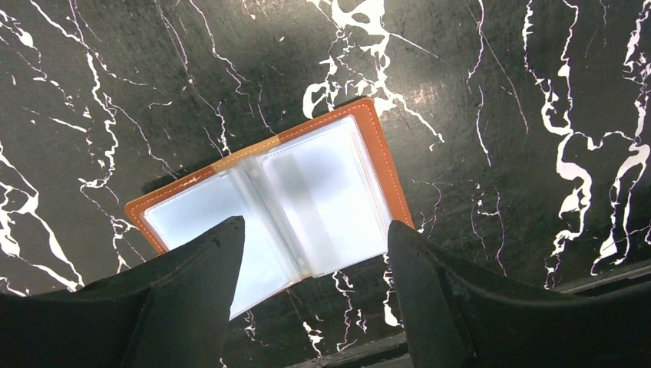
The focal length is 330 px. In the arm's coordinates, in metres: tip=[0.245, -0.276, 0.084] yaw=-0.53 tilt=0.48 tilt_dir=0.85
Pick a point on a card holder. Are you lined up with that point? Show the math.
Card holder: pixel (330, 184)
Where the gripper would land: (307, 183)
Error right in the image ≈ 0.014 m
Error up in the image ≈ -0.001 m
Image right, in the arm's axes = (cos(yaw), sin(yaw)) = (cos(-0.53), sin(-0.53)) = (0.863, -0.506)
Image up, in the arm's axes = (-sin(yaw), cos(yaw)) = (0.506, 0.863)
Move = error right · image right + error up · image up = 0.014 · (0.863, -0.506) + (-0.001) · (0.506, 0.863) = (0.012, -0.008) m
Target = tip + move = (0.245, -0.276) + (0.012, -0.008) = (0.257, -0.284) m
Length of the move = √(0.012² + (-0.008)²) = 0.014 m
Lined up (within 0.02 m)? 0.014 < 0.02, so yes
